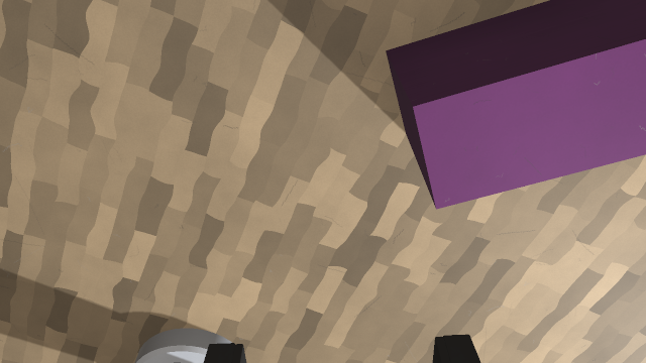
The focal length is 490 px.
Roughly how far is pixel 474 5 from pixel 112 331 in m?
0.346

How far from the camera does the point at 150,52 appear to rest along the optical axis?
273 mm

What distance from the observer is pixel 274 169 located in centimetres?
31.3

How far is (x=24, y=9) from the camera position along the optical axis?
26.0cm

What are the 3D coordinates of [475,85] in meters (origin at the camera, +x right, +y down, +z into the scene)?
(0.063, -0.040, 0.202)

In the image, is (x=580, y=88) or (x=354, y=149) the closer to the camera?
(x=580, y=88)

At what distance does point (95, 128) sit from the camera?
296 mm

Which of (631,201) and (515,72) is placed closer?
(515,72)

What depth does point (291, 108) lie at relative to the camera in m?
0.292

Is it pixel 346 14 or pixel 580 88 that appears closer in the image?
pixel 580 88

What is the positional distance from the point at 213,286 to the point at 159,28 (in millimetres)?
187

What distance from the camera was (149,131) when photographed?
297mm

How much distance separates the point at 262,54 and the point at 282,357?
0.250 meters

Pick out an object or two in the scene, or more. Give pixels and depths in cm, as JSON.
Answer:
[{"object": "block", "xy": [524, 96], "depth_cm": 20.1}]

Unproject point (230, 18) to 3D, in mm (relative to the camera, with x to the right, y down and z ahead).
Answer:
(-50, -88, 265)

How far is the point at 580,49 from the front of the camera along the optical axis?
0.656 feet

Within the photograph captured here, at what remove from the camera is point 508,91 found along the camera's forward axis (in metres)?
0.200
